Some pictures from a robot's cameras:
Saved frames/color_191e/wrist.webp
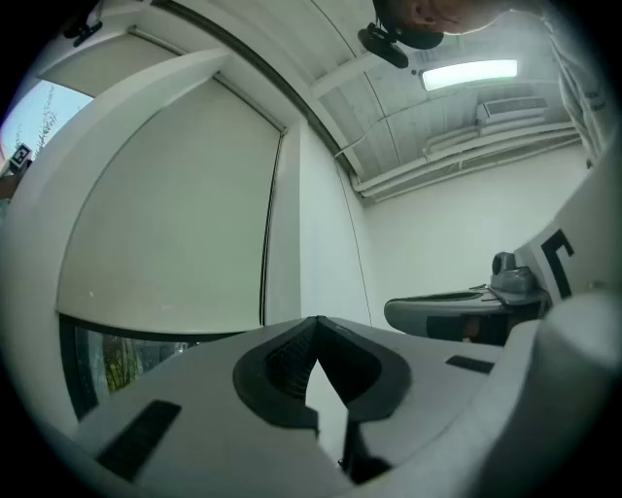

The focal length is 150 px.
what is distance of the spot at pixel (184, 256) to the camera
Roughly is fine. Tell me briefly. Roughly 0.39 m from the viewpoint.
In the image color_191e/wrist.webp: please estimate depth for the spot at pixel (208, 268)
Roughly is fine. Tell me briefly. The depth is 0.45 m.
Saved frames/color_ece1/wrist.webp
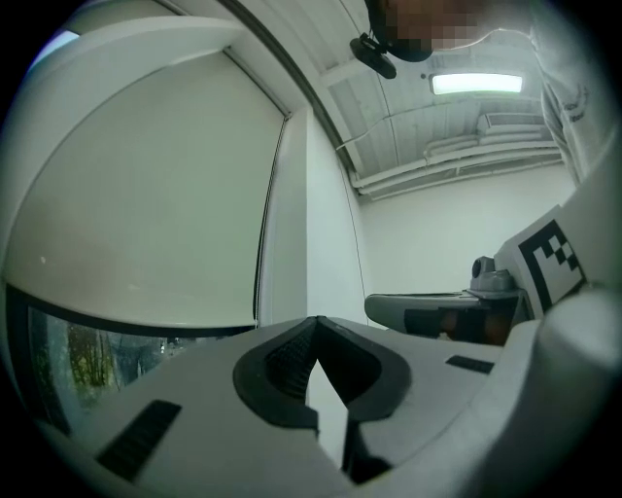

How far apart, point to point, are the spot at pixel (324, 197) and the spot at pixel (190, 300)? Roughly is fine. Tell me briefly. They're about 0.69 m apart.
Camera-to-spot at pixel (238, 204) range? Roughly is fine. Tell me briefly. It's 0.51 m away.
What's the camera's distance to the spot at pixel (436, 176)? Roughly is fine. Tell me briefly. Looks like 1.48 m.
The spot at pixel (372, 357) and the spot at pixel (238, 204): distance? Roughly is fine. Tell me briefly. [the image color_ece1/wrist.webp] Roughly 0.59 m in a straight line.
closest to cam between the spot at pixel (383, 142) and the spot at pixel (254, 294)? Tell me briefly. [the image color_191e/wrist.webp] That would be the spot at pixel (254, 294).
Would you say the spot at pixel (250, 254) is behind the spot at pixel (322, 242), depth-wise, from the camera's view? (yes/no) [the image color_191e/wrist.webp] No
